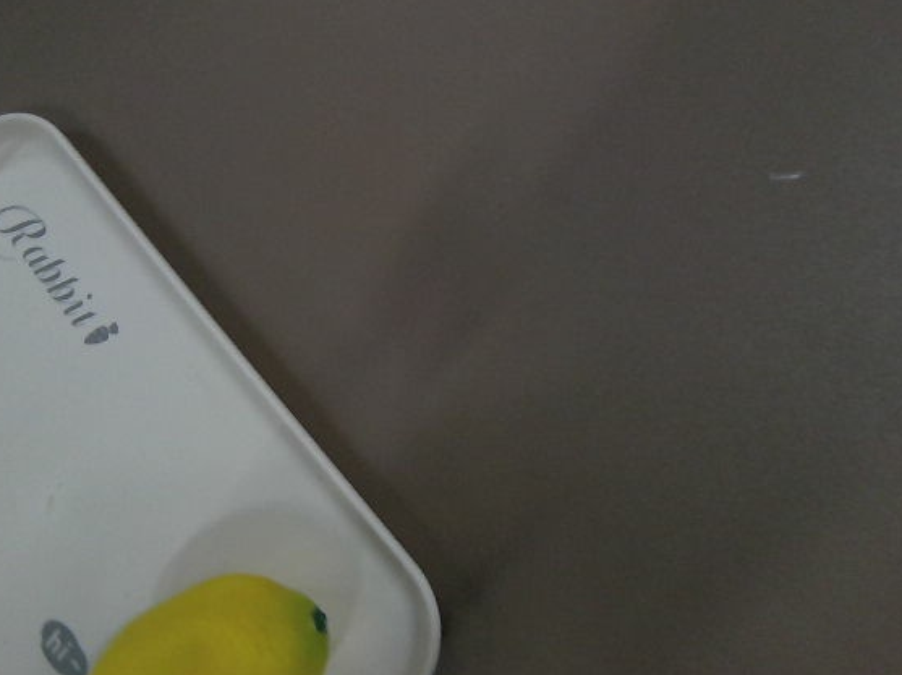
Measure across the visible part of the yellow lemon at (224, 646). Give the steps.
Real size: about 7.1 cm
Endpoints: (109, 646), (327, 646)
Apparent size = 327 - 109 = 218 px
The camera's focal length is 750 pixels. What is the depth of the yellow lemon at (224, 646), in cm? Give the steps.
Distance = focal length * real size / apparent size = 750 * 7.1 / 218 = 24.4 cm
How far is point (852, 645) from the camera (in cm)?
24.0
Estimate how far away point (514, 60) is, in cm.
29.1
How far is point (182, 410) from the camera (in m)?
0.307
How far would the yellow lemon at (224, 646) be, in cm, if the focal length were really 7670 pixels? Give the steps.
Distance = focal length * real size / apparent size = 7670 * 7.1 / 218 = 249.8 cm
